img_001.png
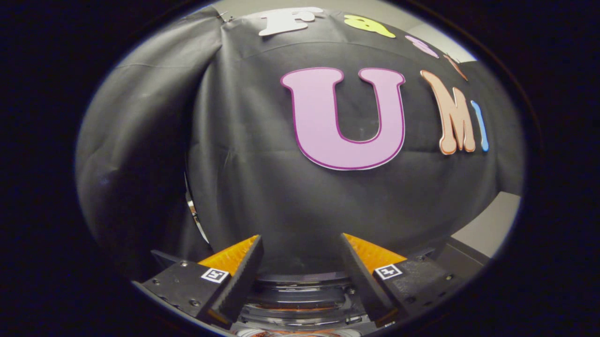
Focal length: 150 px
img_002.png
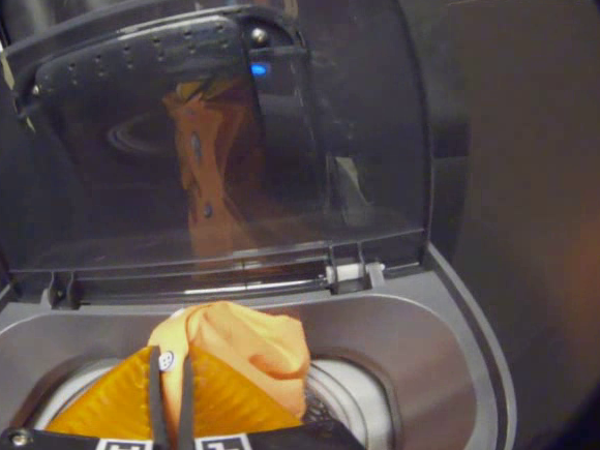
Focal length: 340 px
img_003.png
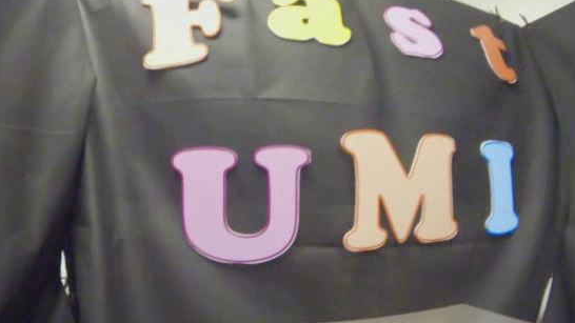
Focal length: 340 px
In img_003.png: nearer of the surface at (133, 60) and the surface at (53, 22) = The surface at (53, 22).
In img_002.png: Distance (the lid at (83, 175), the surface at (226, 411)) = 181 mm.
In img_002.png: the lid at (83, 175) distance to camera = 181 mm.
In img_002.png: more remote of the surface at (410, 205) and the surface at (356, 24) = The surface at (410, 205).
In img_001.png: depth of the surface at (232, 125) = 322 mm.
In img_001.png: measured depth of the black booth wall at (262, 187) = 348 mm.
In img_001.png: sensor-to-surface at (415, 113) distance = 280 mm.
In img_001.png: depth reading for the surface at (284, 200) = 356 mm.
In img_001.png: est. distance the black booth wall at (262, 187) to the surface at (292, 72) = 332 mm.
